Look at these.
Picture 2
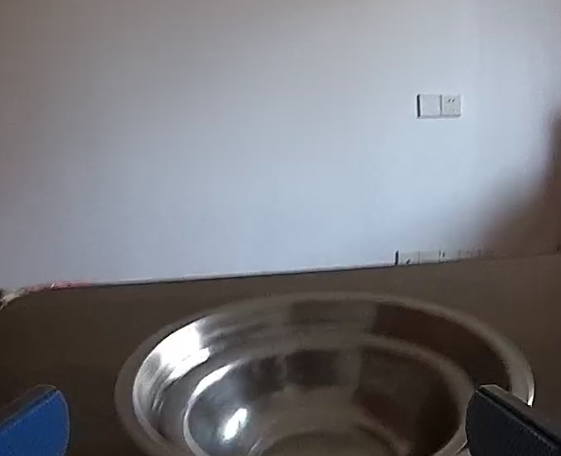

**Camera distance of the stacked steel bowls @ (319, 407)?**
0.9 ft

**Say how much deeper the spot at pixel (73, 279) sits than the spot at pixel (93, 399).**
6.1 ft

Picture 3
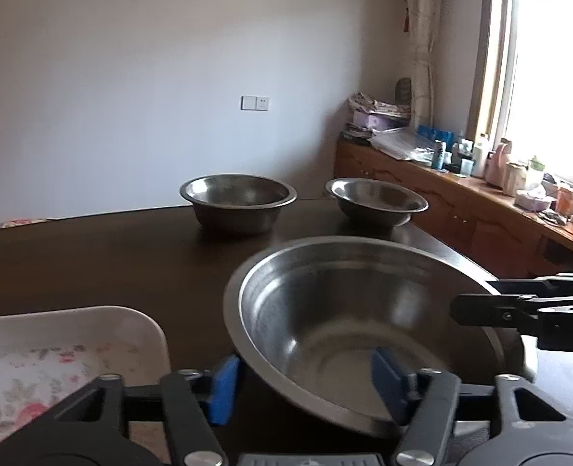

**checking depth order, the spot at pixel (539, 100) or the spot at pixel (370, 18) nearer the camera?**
the spot at pixel (539, 100)

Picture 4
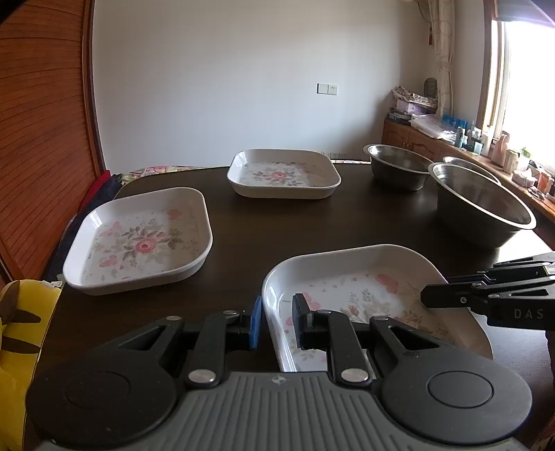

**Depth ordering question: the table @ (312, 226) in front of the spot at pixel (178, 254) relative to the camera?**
nope

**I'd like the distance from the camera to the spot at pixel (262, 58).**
5.0 ft

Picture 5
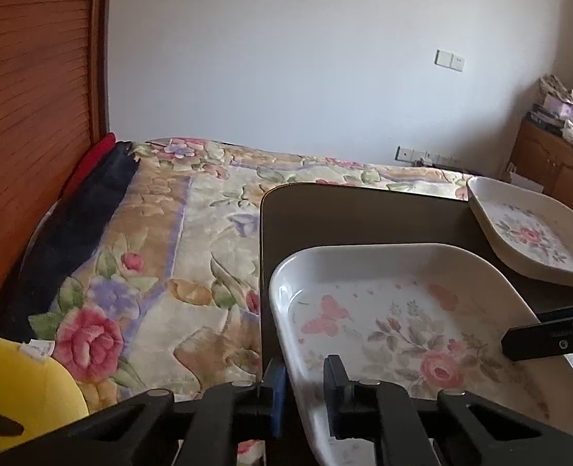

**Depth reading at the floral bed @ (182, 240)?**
2.5 ft

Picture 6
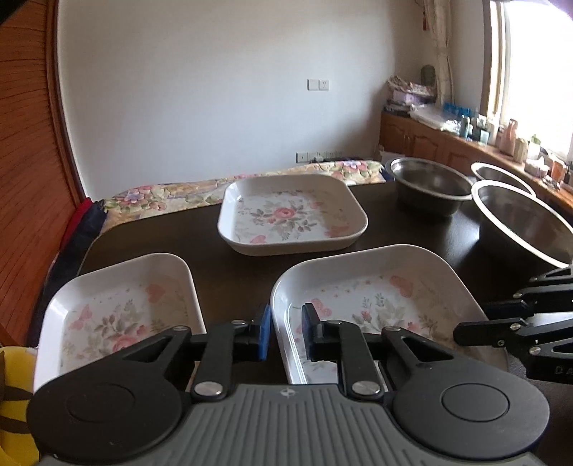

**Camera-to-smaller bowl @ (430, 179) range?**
1.1 ft

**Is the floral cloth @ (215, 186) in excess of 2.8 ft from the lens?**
yep

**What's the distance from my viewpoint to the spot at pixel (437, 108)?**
4.9 ft

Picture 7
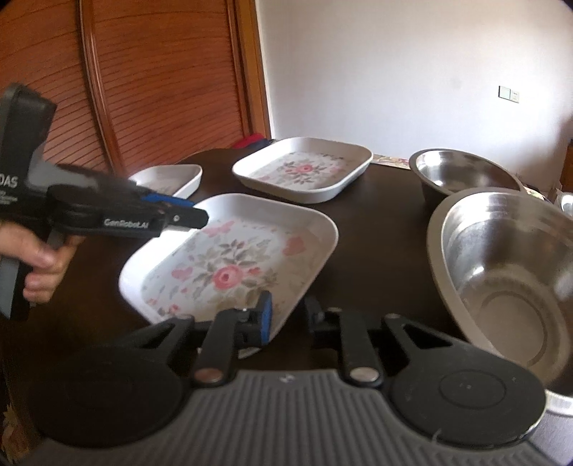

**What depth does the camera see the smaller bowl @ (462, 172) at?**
0.9 ft

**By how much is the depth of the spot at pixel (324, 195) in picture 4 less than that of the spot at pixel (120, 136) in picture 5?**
5.1 ft

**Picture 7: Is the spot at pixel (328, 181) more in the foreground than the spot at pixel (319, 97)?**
yep

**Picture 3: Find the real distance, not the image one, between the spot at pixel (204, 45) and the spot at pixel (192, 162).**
2.2 ft

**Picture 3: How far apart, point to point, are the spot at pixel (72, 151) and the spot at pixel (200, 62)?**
2.8 ft

